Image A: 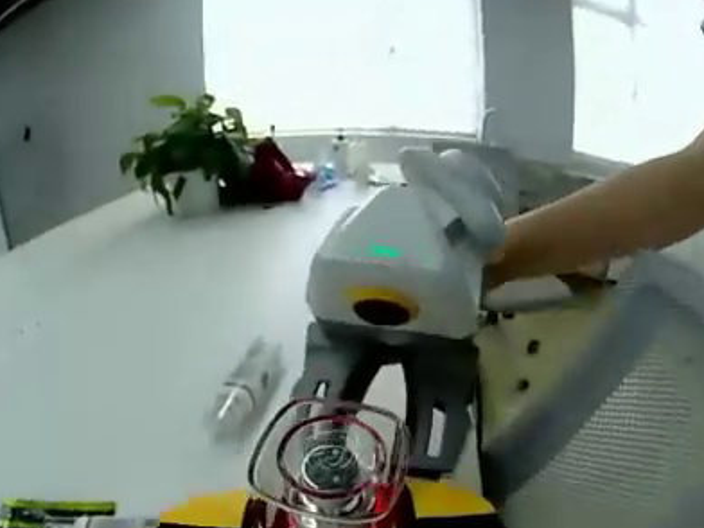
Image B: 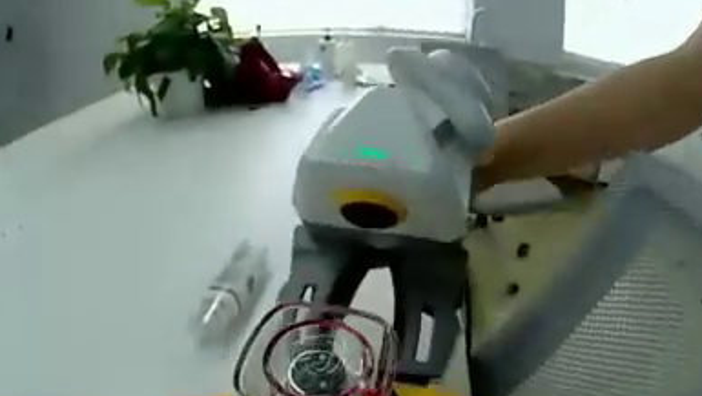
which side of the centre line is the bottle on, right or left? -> left
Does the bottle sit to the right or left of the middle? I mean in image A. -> left
